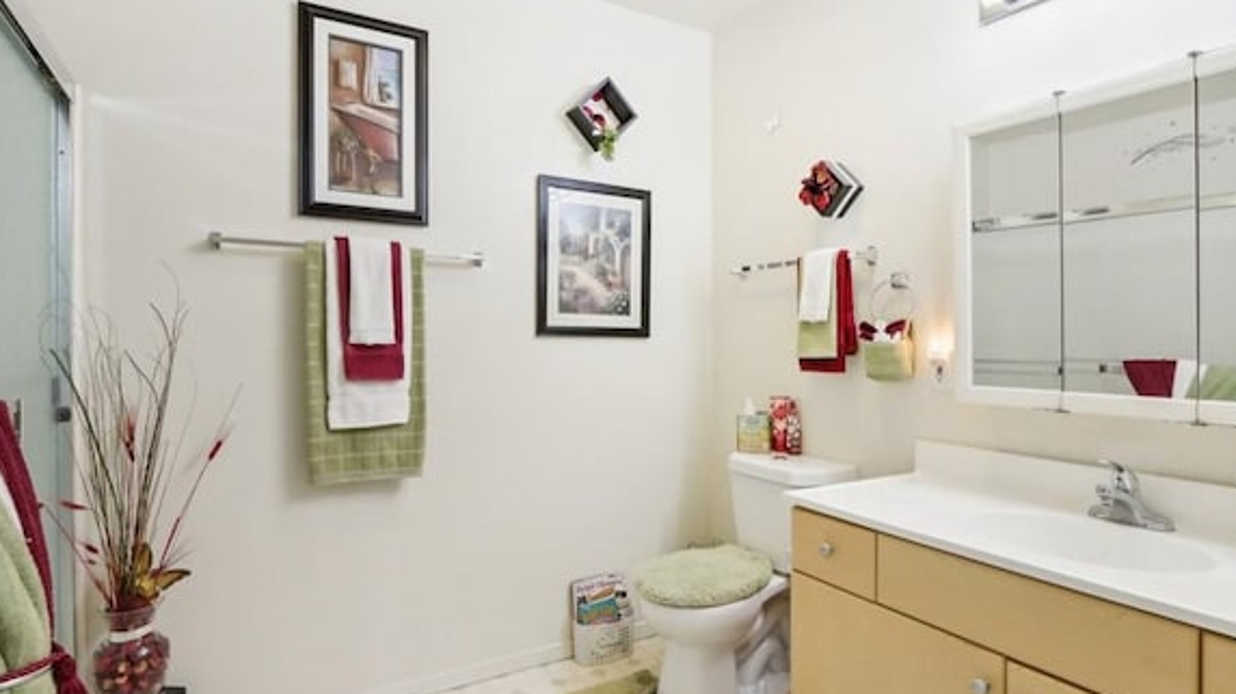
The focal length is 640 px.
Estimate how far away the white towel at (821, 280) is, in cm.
208.8
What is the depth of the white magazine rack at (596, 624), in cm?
241.2
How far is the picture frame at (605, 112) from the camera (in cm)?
244.5
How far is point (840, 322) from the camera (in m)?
2.039
